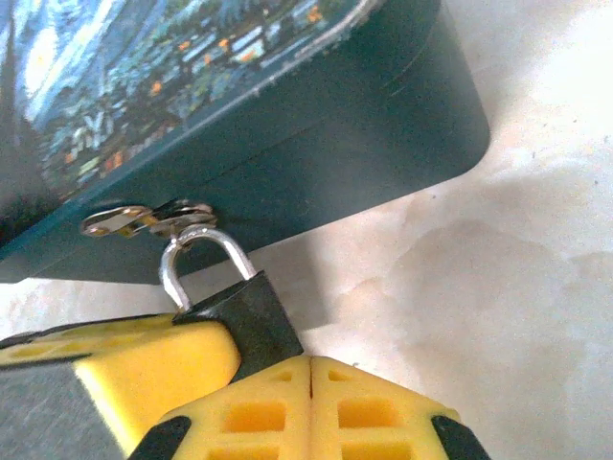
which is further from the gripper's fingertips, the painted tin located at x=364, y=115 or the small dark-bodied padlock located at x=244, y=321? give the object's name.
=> painted tin
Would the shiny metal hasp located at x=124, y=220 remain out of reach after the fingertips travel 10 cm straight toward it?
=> No
